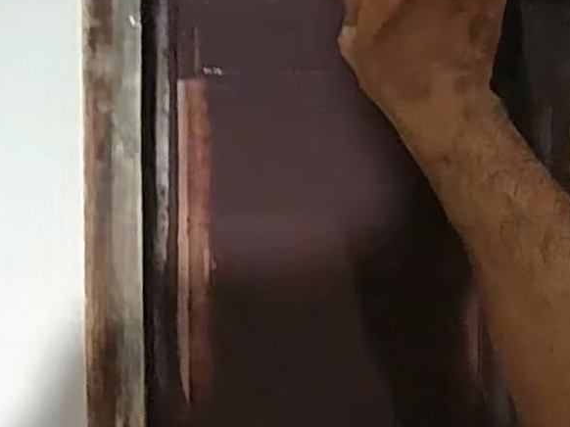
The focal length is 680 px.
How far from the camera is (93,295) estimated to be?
434 mm

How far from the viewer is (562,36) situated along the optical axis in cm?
50.6

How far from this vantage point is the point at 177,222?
0.48 meters

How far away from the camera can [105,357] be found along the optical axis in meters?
0.43

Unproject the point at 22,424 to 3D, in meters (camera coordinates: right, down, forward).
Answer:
(-0.197, 0.160, 0.502)

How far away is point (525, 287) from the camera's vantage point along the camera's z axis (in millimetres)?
312

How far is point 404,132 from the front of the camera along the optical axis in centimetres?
37.4

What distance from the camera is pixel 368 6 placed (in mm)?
383

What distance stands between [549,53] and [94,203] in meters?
0.34

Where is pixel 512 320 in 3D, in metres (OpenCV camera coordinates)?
(0.109, 0.052, 0.317)

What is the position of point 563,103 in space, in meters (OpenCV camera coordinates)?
(0.204, -0.078, 0.504)

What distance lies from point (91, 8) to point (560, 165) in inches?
13.37

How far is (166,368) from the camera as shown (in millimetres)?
471

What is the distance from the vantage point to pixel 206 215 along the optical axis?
47.9 centimetres
